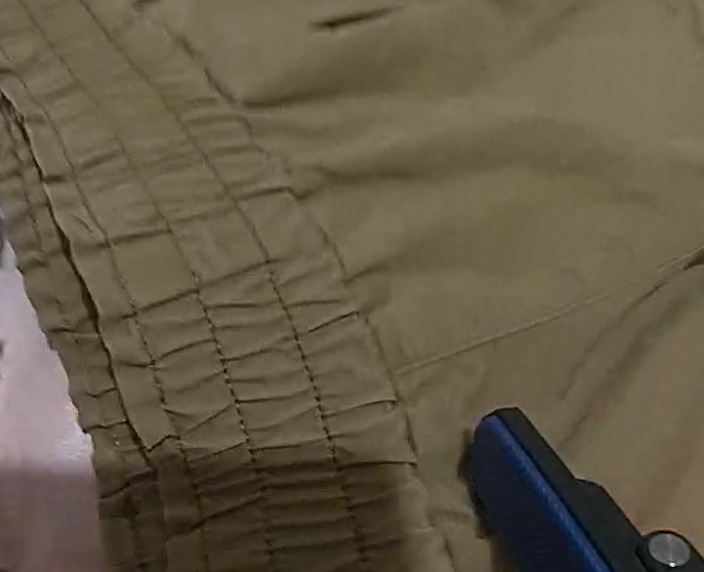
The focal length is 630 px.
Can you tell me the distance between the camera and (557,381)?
135 millimetres

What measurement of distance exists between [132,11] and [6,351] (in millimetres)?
102

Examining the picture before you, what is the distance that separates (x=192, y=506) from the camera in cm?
10.8

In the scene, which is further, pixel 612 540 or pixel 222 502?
pixel 222 502

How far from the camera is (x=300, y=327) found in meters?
0.124

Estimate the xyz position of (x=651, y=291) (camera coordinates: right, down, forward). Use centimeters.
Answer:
(7.9, 0.3, 15.2)

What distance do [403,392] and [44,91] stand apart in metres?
0.115

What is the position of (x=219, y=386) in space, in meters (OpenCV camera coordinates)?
(-0.025, 0.019, 0.117)

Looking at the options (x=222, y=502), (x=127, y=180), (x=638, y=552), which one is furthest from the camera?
(x=127, y=180)

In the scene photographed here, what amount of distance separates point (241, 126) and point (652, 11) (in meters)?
0.176

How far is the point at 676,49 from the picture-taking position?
0.669ft

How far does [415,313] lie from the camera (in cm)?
13.2

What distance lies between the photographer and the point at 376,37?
0.170 m

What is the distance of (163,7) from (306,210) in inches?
3.29

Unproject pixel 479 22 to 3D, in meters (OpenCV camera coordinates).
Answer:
(0.044, -0.082, 0.187)

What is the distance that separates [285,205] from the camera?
0.442ft

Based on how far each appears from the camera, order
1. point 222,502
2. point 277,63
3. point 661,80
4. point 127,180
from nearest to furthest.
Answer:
point 222,502 < point 127,180 < point 277,63 < point 661,80

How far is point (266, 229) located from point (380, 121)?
4.6 centimetres

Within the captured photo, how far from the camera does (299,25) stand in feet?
0.556

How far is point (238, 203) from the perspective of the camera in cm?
13.4

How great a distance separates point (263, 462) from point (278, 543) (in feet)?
0.051

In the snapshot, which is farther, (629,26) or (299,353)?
(629,26)

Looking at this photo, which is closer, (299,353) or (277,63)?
(299,353)
